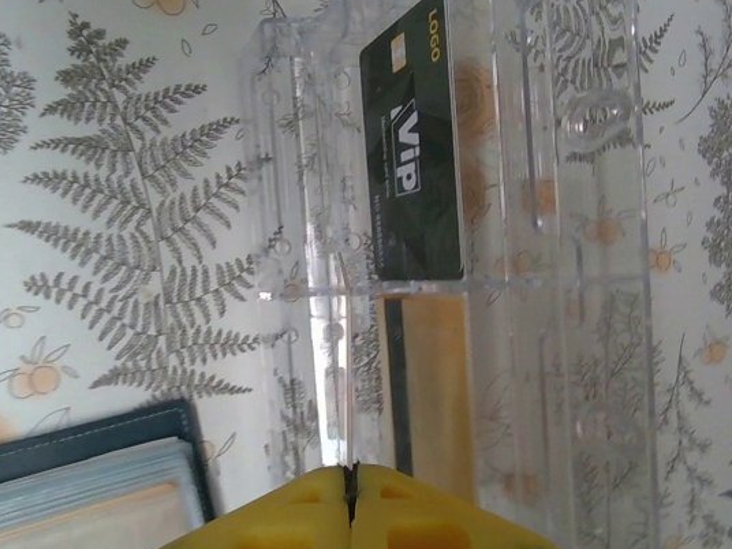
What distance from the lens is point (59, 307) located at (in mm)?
196

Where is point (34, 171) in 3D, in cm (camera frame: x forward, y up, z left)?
(19.4, 3.9, 12.4)

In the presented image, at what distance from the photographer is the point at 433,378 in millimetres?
177

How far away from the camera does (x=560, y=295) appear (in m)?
0.262

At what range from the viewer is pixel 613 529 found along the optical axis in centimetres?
27.2

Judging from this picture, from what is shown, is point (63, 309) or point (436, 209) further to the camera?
point (63, 309)

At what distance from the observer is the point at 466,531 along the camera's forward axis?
6.8 centimetres

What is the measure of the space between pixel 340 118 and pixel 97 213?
0.346 ft

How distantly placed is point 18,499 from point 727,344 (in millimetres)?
342

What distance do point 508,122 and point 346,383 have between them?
14.1 centimetres

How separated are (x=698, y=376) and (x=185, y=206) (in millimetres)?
273

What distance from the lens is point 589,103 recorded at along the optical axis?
0.266 meters

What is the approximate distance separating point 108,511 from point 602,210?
10.09 inches

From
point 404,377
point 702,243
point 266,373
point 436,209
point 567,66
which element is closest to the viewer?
point 436,209

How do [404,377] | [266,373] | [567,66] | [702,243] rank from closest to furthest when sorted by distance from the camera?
1. [404,377]
2. [266,373]
3. [567,66]
4. [702,243]

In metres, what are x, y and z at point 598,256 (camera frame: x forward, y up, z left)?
(0.268, 0.009, -0.115)

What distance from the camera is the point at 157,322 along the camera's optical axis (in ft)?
0.678

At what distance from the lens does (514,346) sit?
0.254 meters

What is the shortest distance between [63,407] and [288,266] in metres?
0.103

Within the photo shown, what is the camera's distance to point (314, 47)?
226 millimetres

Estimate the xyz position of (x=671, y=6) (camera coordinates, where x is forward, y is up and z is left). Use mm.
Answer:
(281, 137, -156)

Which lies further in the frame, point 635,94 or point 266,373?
point 635,94

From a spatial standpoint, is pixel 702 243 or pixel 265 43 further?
pixel 702 243
